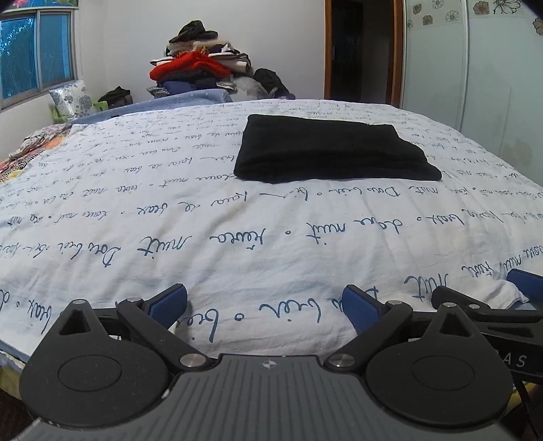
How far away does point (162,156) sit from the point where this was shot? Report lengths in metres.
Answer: 0.4 m
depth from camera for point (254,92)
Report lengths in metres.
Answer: 2.1 m
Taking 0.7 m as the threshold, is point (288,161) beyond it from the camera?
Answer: No
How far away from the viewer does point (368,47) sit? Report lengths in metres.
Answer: 2.8 m
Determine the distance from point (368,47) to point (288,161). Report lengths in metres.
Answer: 3.9 m
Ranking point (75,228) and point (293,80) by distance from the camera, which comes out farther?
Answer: Point (293,80)
